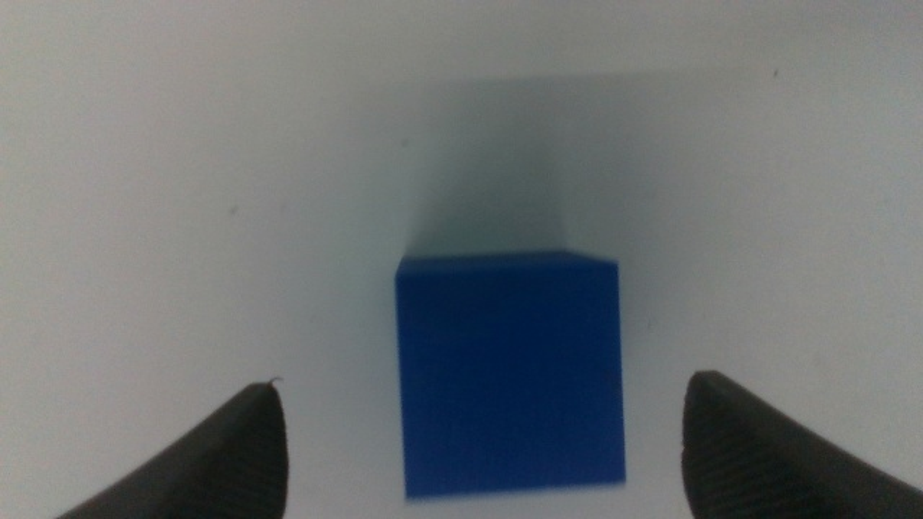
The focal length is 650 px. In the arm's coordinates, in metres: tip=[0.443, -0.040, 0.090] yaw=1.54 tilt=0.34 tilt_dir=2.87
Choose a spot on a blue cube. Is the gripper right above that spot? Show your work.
Blue cube: at (511, 358)
Spot straight below the gripper: (474, 382)
Error right in the picture: about 0.009 m
Error up in the picture: about 0.004 m
Picture right, in the arm's axes = (cos(yaw), sin(yaw)) = (cos(1.54), sin(1.54)) = (0.031, 1.000)
Picture up, in the arm's axes = (-sin(yaw), cos(yaw)) = (-1.000, 0.031)
Move = error right * picture right + error up * picture up = 0.009 * (0.031, 1.000) + 0.004 * (-1.000, 0.031) = (-0.004, 0.009) m
New position = tip + move = (0.443, -0.040) + (-0.004, 0.009) = (0.439, -0.031) m
Length of the move = sqrt((-0.004)^2 + 0.009^2) = 0.010 m
Lined up (within 0.02 m)? 0.010 < 0.02, so yes
